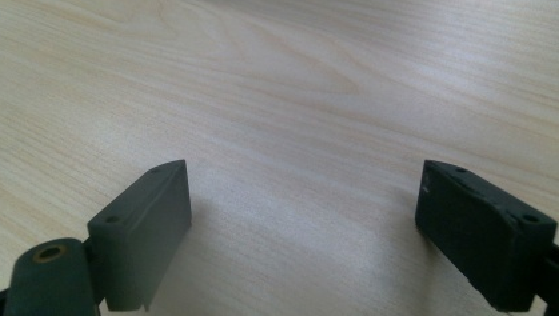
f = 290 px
Please report the distance between the lens and point (412,142). Report lengths in inches.

I'd say 5.1 inches.

Please report the distance between the lens and point (388,63). Report lengths in inches.

I'd say 6.0 inches.

Please report the distance between the lens and point (384,115). Report lengths in inches.

I'd say 5.4 inches.

Please report the distance between the lens and point (203,248). Report lengths in inches.

I'd say 4.3 inches.

